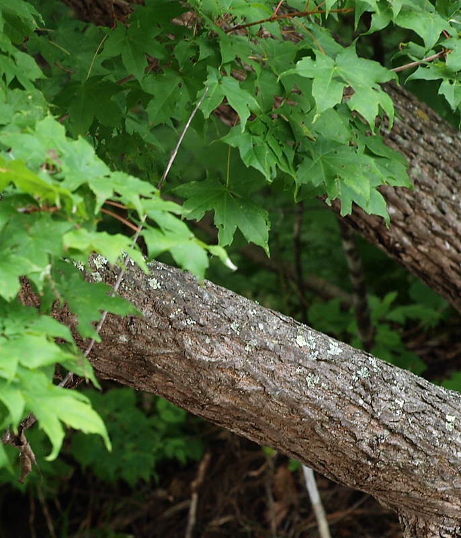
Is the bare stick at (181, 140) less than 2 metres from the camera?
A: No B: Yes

B

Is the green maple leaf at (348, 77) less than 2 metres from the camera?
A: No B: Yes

B

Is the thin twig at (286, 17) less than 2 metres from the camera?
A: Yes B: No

A

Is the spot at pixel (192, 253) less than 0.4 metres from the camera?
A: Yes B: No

B

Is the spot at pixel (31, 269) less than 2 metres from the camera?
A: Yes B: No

A

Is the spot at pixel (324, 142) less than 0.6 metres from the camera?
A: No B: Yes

A

